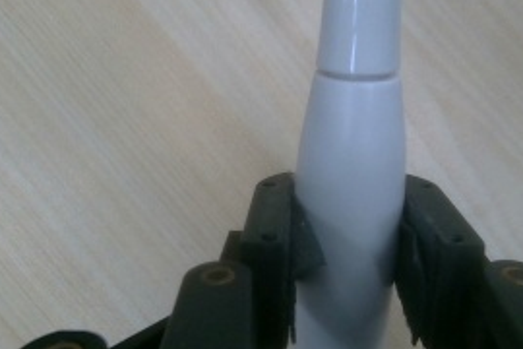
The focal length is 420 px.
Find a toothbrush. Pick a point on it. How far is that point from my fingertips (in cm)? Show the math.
Where the fingertips would meet: at (336, 202), depth ≈ 11.2 cm
Toothbrush: at (351, 148), depth ≈ 8.0 cm
Ahead = object depth − fingertip depth = 8.0 − 11.2 = -3.2 cm
Right of the fingertips ≈ 0.0 cm
Down from the fingertips ≈ -1.2 cm
Distance = √(ahead² + right² + down²) = √((-3.2)² + 0.0² + (-1.2)²) = 3.4 cm
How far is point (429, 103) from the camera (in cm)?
16.3
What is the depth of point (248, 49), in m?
0.162
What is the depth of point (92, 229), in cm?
16.2
